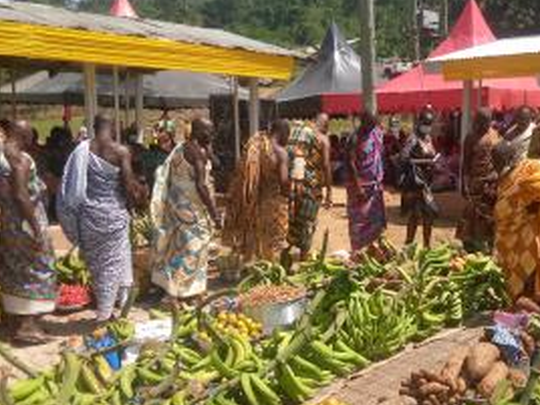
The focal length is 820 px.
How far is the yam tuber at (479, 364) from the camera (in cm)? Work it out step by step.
Endpoints: (494, 344), (465, 377)
Physical span ~ 26.2 cm
Span in pixels = sqrt((494 - 465)**2 + (377 - 344)**2) = 44 px
Depth = focal length * physical span / span in pixels = 820 * 26.2 / 44 = 488.3 cm
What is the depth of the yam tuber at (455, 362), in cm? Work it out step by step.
Endpoints: (460, 346), (448, 378)
Physical span ~ 20.8 cm
Span in pixels = sqrt((460 - 448)**2 + (378 - 346)**2) = 34 px
Depth = focal length * physical span / span in pixels = 820 * 20.8 / 34 = 501.6 cm
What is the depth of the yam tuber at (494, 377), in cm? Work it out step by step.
Endpoints: (505, 364), (479, 395)
Physical span ~ 24.1 cm
Span in pixels = sqrt((505 - 479)**2 + (395 - 364)**2) = 40 px
Depth = focal length * physical span / span in pixels = 820 * 24.1 / 40 = 494.1 cm
